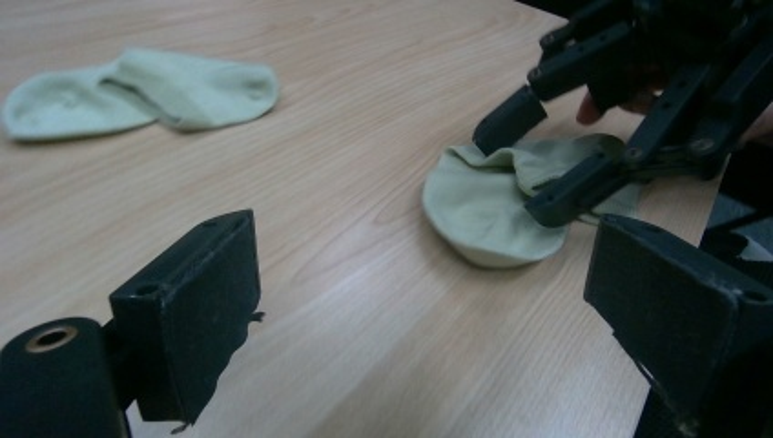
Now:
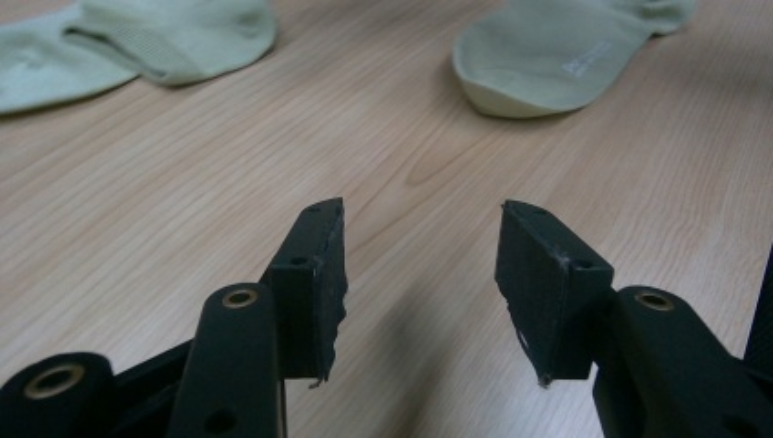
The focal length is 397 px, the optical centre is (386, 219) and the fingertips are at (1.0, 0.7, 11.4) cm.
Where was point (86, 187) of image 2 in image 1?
[97, 203]
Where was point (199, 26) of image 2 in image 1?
[214, 87]
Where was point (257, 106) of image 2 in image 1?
[254, 152]
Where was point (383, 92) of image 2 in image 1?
[363, 150]
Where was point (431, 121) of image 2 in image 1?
[401, 176]
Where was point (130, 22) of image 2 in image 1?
[156, 79]
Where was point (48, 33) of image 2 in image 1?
[87, 81]
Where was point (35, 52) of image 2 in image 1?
[73, 94]
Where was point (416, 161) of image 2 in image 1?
[384, 206]
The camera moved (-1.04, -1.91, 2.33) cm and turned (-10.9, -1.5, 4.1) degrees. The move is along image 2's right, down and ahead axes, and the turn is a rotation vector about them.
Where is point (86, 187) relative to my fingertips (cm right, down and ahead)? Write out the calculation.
Same point in image 1: (97, 203)
Lens distortion: small
Corrected for the turn = (97, 203) rotated by (10.9, 1.5, -4.1) degrees = (104, 148)
Disparity in y = 148 - 187 = -39 px
Pixels from centre = 148 - 219 = -71 px
Depth = (focal length · move down - pixels from centre · move ahead) / disparity = (397 · (-1.91) - (-71) · 2.33) / (-39) = (-758.27 - (-165.43)) / (-39) = -592.84 / (-39) = 15.2 cm
Right of the camera = (x - centre x) · depth / focal length = (86 - 386) · 15.2 / 397 = -11.5 cm
Down from the camera = (y - centre y) · depth / focal length = (187 - 219) · 15.2 / 397 = -1.2 cm
From the fingertips = (right, down, depth) - fingertips = (-11.5, -1.2, 15.2) - (1.0, 0.7, 11.4) = (-12.5, -1.9, 3.8) cm
Would the fingertips close on that exact spot? no
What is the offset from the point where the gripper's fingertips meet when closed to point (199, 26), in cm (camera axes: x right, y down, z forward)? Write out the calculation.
Same point in image 1: (214, 87)
Lens distortion: small, but the point shifts too little to triangulate reliably
Depth ≈ 20.4 cm
Right of the camera = (x - centre x) · depth / focal length = (199 - 386) · 20.4 / 397 = -9.6 cm
Down from the camera = (y - centre y) · depth / focal length = (26 - 219) · 20.4 / 397 = -9.9 cm
From the fingertips = (right, down, depth) - fingertips = (-9.6, -9.9, 20.4) - (1.0, 0.7, 11.4) = (-10.6, -10.6, 9.0) cm
Would the fingertips close on that exact spot? no
